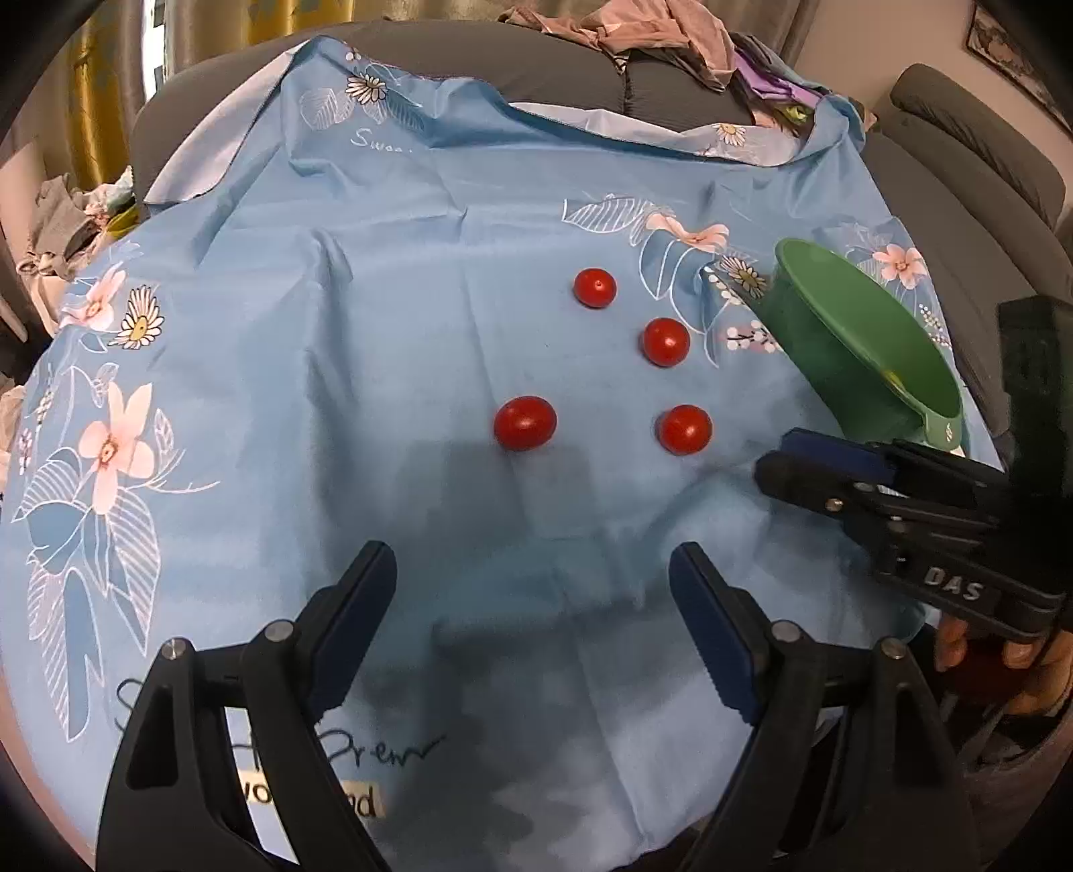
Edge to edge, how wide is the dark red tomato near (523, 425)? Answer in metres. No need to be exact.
0.03 m
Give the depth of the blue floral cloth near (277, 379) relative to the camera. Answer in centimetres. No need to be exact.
18 cm
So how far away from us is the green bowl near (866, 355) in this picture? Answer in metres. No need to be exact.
0.18 m
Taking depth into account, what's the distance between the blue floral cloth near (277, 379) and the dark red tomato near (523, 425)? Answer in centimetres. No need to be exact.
13 cm
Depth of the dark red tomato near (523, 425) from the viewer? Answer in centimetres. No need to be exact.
19 cm
